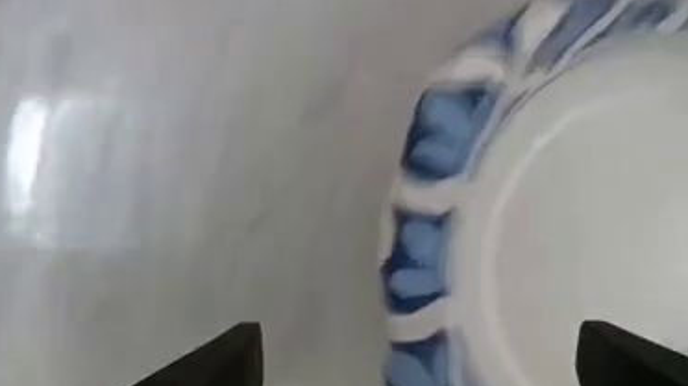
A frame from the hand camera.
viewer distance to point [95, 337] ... 158 mm
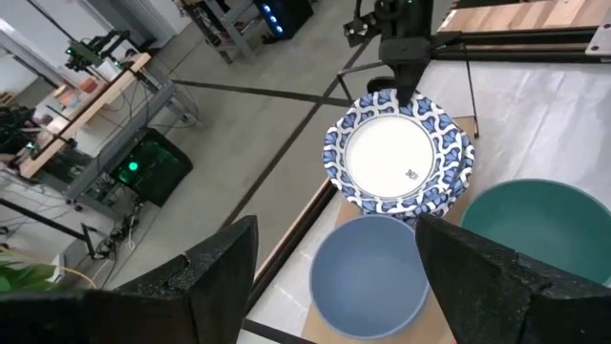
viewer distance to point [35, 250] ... 3048 mm
